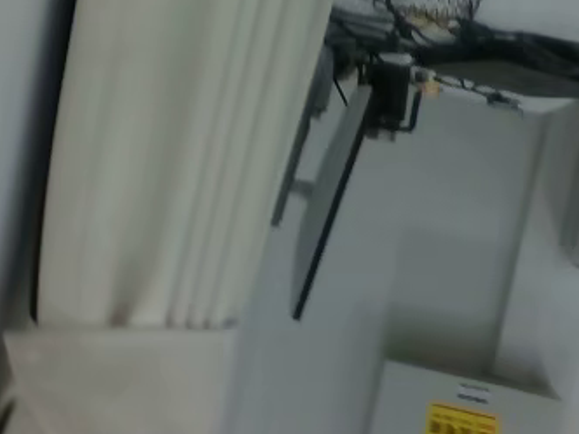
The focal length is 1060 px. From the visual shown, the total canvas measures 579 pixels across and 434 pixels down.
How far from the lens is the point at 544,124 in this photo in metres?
2.80

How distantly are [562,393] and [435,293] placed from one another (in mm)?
413

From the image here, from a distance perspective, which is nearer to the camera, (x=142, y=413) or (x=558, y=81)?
(x=142, y=413)

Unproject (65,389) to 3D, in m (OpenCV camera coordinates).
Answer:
(-0.155, 0.120, 0.745)

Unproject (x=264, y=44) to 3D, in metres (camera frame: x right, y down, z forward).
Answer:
(-0.018, -0.126, 0.766)

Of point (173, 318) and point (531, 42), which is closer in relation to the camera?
point (173, 318)

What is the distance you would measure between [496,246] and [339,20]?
1.31m

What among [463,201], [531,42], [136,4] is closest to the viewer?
[136,4]

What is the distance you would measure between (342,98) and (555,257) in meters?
0.98

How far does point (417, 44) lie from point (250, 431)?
4.831ft

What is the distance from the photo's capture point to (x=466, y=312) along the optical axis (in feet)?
9.27

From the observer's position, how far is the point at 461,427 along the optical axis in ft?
9.14

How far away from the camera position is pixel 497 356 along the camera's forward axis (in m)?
2.81

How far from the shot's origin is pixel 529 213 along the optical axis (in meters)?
2.81

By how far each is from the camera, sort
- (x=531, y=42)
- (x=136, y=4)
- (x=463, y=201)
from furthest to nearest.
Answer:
(x=463, y=201) > (x=531, y=42) > (x=136, y=4)

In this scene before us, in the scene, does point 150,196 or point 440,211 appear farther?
point 440,211

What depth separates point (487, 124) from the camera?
2815mm

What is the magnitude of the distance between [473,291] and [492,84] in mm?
1044

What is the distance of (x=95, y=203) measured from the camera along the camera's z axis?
0.74 metres

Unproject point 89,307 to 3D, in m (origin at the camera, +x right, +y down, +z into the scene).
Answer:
(-0.139, 0.063, 0.744)

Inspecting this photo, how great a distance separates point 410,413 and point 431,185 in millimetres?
603

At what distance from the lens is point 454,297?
2829 millimetres

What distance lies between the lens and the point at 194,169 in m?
0.75
